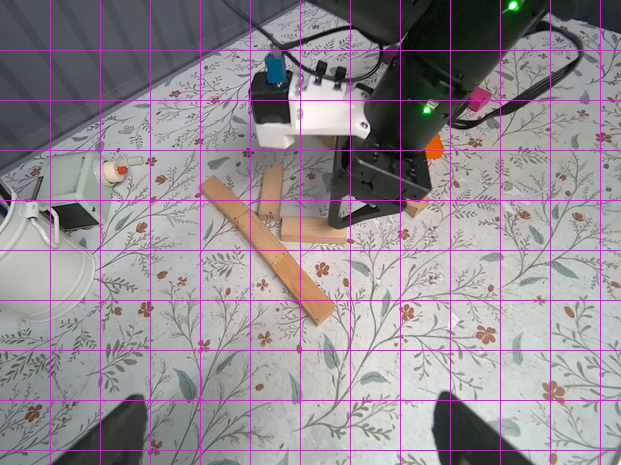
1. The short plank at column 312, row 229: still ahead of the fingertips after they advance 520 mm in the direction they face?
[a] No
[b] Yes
a
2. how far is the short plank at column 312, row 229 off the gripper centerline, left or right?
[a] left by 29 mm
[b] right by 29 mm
b
